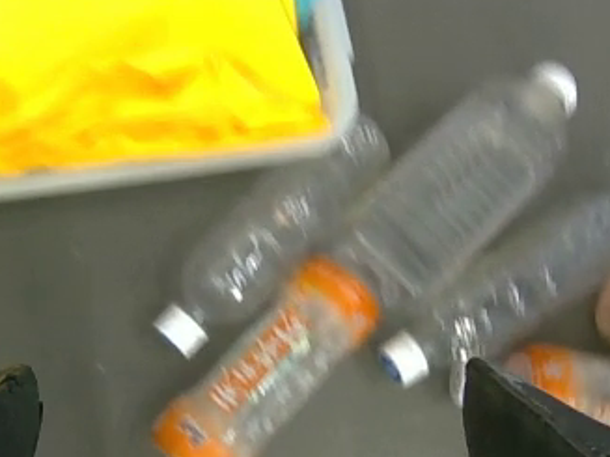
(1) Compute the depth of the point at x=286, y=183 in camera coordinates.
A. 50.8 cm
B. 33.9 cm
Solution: A
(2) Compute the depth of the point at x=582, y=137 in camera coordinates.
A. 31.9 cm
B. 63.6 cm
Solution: B
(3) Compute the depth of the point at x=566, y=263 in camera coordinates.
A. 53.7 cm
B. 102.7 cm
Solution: A
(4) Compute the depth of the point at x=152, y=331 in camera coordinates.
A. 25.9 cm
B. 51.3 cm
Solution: B
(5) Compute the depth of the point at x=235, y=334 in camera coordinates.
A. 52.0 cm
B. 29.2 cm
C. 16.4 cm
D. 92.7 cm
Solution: A
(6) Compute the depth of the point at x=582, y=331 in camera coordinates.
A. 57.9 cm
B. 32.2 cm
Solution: A
